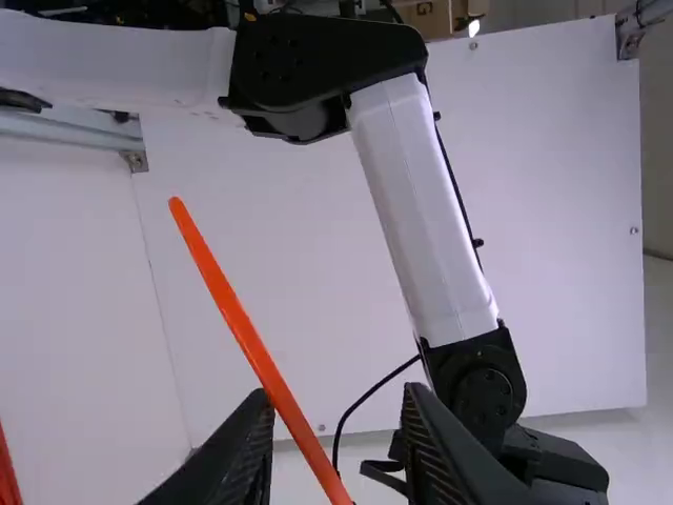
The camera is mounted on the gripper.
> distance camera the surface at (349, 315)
around 0.845 metres
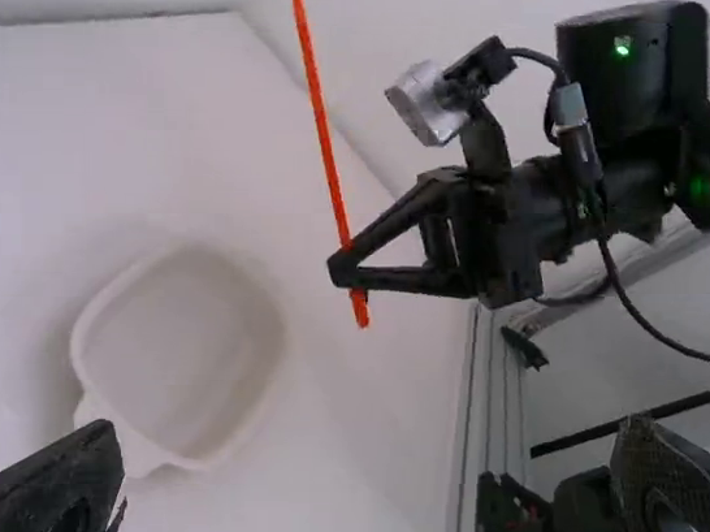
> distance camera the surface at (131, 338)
around 0.394 metres
